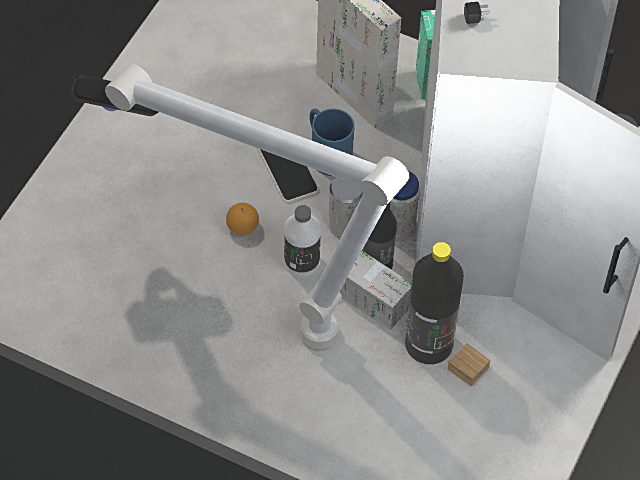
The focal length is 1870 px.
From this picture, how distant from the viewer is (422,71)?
3.690m

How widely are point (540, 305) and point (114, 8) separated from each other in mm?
1673

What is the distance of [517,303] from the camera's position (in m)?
3.472

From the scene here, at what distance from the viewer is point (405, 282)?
11.165ft

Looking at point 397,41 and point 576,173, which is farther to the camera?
point 397,41

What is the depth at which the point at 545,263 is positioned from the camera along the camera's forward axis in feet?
10.884

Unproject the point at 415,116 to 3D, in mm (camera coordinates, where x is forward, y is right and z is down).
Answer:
(3716, 190, -245)

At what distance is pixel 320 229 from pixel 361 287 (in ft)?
0.429

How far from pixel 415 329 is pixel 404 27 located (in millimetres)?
1472

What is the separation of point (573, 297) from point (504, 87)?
1.718 ft

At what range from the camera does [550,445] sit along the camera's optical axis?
331.2 centimetres

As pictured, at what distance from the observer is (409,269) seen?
351.4 cm

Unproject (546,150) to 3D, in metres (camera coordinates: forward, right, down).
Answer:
(3.081, 0.373, -0.147)

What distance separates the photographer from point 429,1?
4676mm

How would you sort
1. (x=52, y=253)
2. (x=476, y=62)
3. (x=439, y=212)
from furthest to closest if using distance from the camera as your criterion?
(x=52, y=253) → (x=439, y=212) → (x=476, y=62)

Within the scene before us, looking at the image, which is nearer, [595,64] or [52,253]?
[595,64]

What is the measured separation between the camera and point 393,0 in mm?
4676
